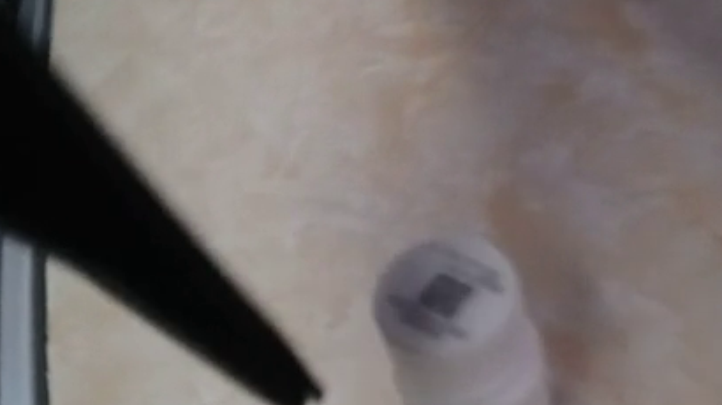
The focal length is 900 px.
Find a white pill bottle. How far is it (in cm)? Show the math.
Position in the image: (455, 324)
Edge pixels: (397, 389), (539, 341)
Size in pixels = sqrt((539 - 397)**2 + (389 - 341)**2) = 150 px
True size ~ 2.7 cm
Depth = focal length * true size / size in pixels = 900 * 2.7 / 150 = 16.2 cm
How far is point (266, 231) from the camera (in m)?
0.242
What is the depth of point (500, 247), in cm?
22.5
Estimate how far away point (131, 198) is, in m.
0.089
